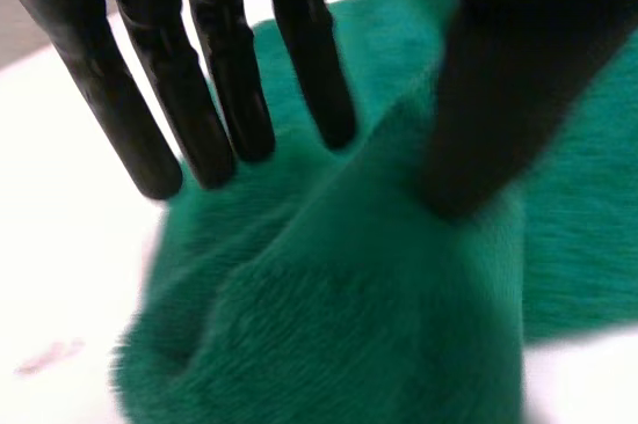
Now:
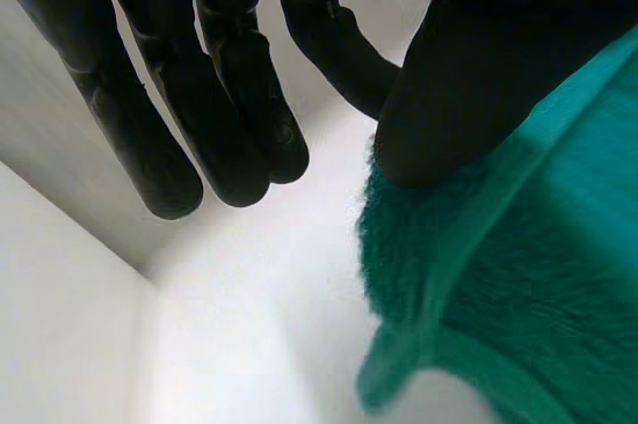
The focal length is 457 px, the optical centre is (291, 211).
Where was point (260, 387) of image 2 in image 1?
out of view
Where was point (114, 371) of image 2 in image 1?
out of view
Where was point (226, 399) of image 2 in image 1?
out of view
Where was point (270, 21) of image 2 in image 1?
out of view
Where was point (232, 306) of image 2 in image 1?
out of view
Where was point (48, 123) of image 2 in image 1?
out of view
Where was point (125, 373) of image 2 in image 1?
out of view
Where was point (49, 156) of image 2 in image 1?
out of view
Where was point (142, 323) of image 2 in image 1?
out of view
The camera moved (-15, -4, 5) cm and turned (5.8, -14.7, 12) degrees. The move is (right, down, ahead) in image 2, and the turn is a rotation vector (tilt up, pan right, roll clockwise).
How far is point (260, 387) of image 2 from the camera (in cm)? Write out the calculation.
In image 1: out of view, so can't triangulate
Depth by eye ≈ 32.6 cm
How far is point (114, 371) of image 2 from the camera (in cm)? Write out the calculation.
In image 1: out of view, so can't triangulate
Depth by eye ≈ 44.6 cm
